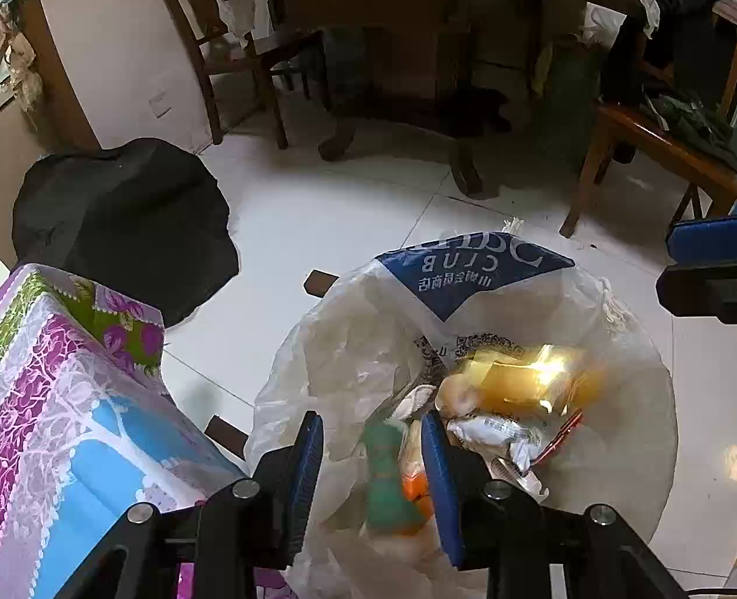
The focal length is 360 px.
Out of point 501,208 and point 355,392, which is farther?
point 501,208

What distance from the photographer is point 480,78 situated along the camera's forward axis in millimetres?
1328

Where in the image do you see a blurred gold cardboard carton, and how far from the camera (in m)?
(525,380), 0.222 m

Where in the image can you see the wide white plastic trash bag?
(350, 363)

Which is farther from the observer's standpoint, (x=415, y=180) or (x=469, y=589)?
(x=415, y=180)

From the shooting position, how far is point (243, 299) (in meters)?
0.873

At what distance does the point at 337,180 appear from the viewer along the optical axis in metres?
1.137

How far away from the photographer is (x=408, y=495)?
0.664 ft

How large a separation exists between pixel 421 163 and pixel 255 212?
0.571 metres

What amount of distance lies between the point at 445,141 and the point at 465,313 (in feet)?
2.743

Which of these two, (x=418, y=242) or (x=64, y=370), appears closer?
(x=64, y=370)

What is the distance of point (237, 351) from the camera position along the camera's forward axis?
0.783 metres

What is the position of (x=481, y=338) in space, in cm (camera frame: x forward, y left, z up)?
(29.8, -9.7, -3.2)

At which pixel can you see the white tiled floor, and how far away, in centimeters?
(315, 222), 102.1 centimeters

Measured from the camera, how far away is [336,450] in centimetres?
20.6

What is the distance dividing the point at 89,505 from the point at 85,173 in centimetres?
120.9

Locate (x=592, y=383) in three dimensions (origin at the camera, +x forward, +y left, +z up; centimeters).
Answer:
(21.8, -16.2, -5.7)

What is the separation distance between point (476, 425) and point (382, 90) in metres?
1.210

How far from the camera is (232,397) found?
713 millimetres

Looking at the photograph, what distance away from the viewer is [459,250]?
0.771 ft
